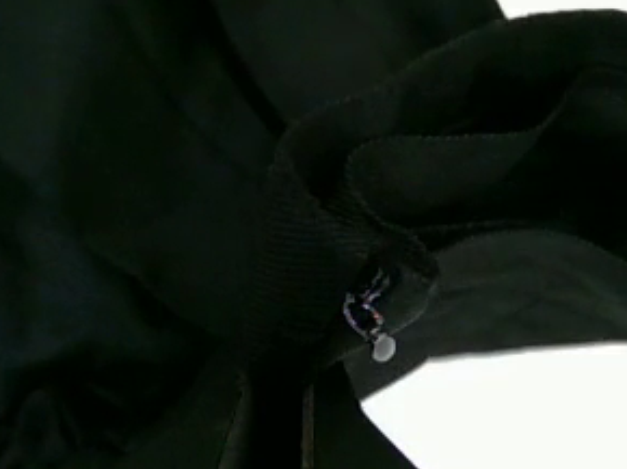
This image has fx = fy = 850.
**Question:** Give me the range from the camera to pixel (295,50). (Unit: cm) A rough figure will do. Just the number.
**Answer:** 26

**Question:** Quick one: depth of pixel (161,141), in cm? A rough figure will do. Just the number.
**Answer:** 26

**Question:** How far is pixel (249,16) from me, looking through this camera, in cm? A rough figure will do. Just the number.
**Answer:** 26

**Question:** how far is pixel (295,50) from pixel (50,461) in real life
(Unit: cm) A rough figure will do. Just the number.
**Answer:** 15

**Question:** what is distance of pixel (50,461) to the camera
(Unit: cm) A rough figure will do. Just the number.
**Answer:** 27

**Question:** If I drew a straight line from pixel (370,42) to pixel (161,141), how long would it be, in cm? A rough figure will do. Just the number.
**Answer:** 7

